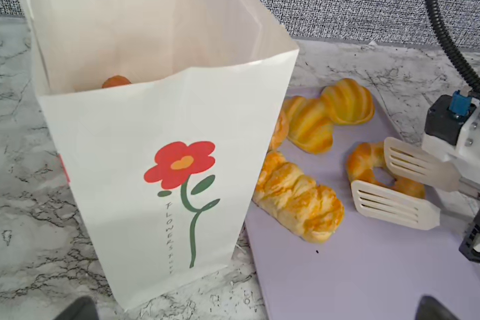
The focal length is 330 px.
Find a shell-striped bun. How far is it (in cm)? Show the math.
Location: (347, 102)
Opposite edges: (339, 80), (357, 124)
Span in pixels = sqrt((357 - 339)^2 + (124 - 80)^2) = 48 px
True span ≈ 6.6 cm
Depth = focal length * true span / span in pixels = 330 * 6.6 / 48 = 45.4 cm
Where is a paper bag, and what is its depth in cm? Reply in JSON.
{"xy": [153, 139], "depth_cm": 15.4}
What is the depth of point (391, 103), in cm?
55.9
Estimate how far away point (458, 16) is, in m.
0.695
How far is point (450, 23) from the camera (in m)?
0.705
